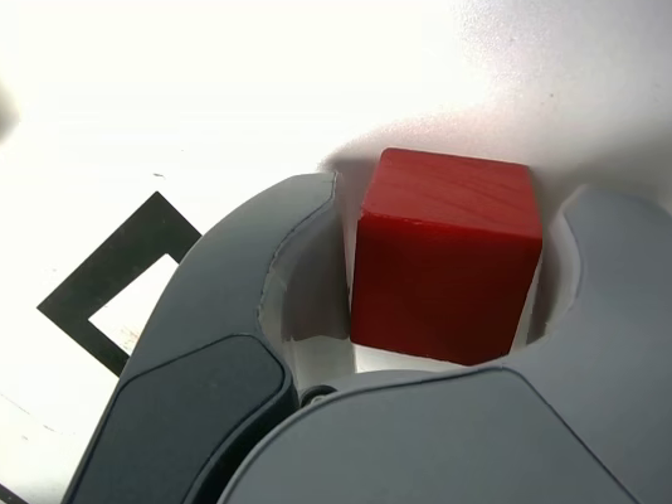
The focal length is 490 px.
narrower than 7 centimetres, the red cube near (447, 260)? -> yes
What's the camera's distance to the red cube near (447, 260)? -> 11.1 centimetres
